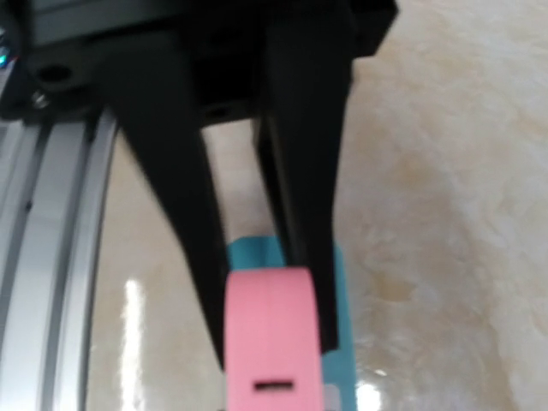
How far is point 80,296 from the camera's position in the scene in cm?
19.5

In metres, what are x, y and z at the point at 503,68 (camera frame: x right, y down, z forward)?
(0.172, -0.101, 0.290)

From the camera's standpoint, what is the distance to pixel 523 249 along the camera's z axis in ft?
0.697

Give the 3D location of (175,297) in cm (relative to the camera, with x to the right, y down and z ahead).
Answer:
(-4.3, 4.2, 19.7)

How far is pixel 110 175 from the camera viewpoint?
0.761ft

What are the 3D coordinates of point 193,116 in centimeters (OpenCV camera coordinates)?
(-1.5, -1.8, 8.5)

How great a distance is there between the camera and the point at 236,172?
0.235m

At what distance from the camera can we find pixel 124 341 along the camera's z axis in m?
0.185

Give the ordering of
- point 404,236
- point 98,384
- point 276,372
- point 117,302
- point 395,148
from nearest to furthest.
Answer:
point 276,372
point 98,384
point 117,302
point 404,236
point 395,148

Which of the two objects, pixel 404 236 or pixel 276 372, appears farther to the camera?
pixel 404 236

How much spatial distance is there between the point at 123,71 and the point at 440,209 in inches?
7.44

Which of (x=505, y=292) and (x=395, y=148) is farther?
(x=395, y=148)

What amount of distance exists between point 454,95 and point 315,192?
0.734ft

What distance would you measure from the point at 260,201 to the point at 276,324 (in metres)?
0.149

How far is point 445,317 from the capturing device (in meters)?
0.193

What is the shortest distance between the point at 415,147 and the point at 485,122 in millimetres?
57

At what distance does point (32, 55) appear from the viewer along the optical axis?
8.0 cm

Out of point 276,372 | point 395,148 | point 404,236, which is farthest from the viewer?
point 395,148

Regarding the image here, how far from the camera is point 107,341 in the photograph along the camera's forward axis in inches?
7.26

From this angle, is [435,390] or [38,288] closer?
[435,390]

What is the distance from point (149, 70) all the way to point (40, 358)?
0.516 ft

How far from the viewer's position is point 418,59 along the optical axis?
11.40 inches
